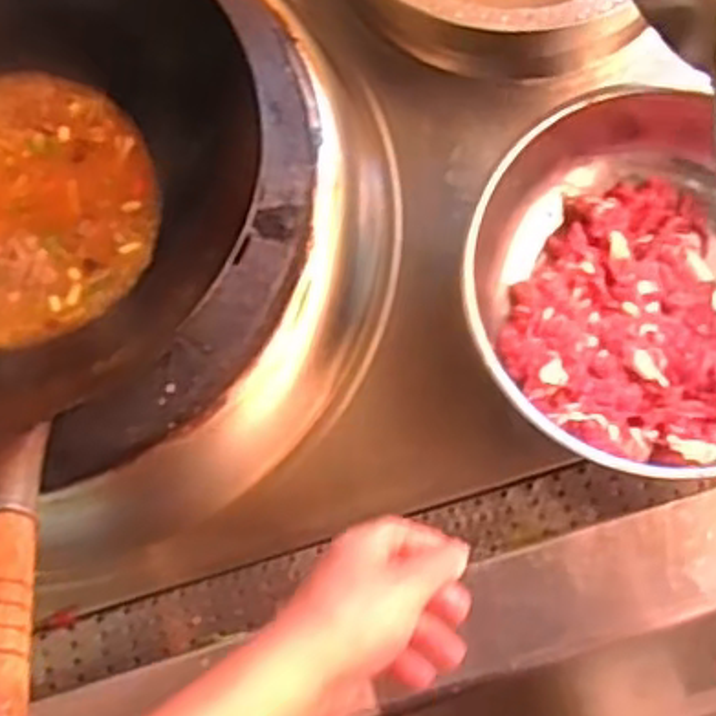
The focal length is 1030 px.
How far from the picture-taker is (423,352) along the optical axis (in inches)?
30.70

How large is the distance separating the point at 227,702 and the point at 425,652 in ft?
0.537

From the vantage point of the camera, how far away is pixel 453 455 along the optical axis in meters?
0.766

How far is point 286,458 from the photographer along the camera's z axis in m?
0.764

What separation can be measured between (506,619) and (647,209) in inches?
12.75

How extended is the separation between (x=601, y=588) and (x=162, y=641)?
30.5 centimetres

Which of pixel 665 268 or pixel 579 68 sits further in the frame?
pixel 579 68

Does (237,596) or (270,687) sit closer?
(270,687)

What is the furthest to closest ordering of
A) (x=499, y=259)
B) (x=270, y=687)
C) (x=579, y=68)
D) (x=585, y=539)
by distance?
1. (x=579, y=68)
2. (x=499, y=259)
3. (x=585, y=539)
4. (x=270, y=687)

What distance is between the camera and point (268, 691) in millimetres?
475

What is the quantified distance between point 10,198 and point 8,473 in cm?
25.4

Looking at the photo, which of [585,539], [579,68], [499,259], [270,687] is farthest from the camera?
[579,68]

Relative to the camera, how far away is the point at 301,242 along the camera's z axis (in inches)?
28.33

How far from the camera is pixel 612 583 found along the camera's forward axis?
0.675 metres

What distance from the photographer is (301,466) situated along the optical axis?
76.5 cm

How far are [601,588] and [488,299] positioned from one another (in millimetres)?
223

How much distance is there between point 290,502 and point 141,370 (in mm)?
157

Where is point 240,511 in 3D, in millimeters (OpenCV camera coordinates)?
(-84, 112, 752)

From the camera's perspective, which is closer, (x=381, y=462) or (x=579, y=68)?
(x=381, y=462)

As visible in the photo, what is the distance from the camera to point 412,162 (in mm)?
824

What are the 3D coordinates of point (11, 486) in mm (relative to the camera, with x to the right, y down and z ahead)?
(-197, 74, 602)

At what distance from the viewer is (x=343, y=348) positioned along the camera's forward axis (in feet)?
2.546

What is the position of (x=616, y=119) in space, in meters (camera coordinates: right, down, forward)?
(0.206, -0.189, 0.817)
